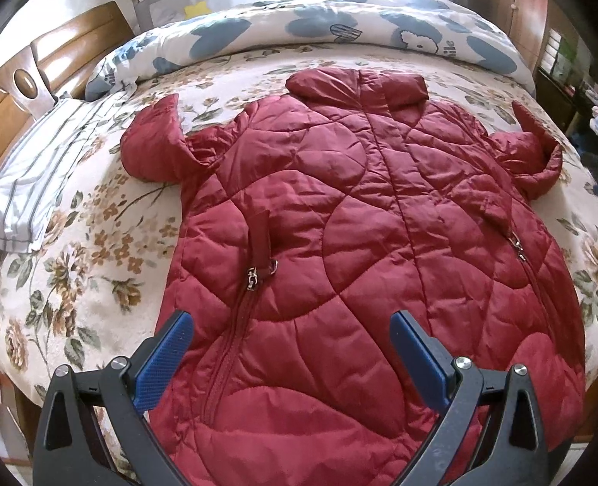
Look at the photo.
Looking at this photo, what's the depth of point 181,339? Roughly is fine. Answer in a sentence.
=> Its depth is about 10 cm.
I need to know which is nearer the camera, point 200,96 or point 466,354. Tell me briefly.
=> Point 466,354, it seems.
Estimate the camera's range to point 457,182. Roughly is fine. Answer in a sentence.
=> I'd say 25 cm.
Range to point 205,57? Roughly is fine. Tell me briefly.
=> Around 59 cm.
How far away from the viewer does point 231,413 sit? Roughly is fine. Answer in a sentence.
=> It's roughly 15 cm from the lens.
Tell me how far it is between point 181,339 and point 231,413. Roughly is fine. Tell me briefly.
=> About 10 cm, straight-line.
